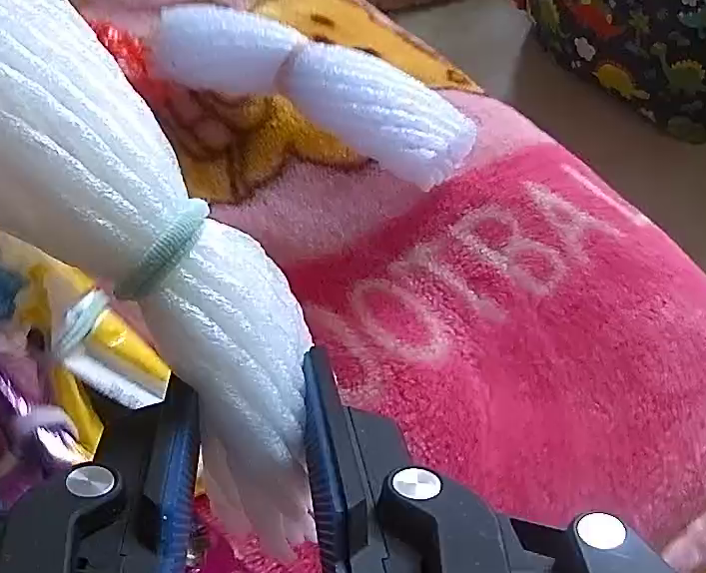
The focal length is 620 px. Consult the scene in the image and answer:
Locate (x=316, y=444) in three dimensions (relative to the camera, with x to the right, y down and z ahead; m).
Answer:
(-0.005, 0.024, 0.093)

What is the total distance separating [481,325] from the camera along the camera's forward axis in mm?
226

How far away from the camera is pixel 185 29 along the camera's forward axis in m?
0.249

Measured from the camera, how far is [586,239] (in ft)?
0.801

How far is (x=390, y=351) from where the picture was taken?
216 millimetres

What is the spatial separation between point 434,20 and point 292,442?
1346 millimetres

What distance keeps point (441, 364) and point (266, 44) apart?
149mm

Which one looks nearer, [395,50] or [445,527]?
[445,527]

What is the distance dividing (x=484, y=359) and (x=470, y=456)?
0.126 ft

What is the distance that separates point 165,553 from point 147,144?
63 millimetres

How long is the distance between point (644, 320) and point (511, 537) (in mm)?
174

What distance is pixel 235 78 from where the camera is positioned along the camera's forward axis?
0.250m

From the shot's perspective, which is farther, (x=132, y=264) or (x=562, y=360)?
(x=562, y=360)

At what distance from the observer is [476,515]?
0.076m

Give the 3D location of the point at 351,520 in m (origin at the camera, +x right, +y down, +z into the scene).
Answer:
(0.001, 0.031, 0.077)

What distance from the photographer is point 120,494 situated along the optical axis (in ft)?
0.242

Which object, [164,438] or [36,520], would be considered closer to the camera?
[36,520]

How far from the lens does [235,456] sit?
10.0 centimetres

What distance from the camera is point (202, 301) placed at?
0.312 feet

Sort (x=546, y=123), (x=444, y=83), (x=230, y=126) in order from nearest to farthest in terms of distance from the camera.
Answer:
1. (x=230, y=126)
2. (x=444, y=83)
3. (x=546, y=123)

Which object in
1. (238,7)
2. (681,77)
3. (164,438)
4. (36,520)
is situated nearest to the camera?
(36,520)

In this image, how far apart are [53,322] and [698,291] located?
0.811ft

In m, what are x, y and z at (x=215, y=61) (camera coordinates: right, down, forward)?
(-0.058, -0.097, 0.248)
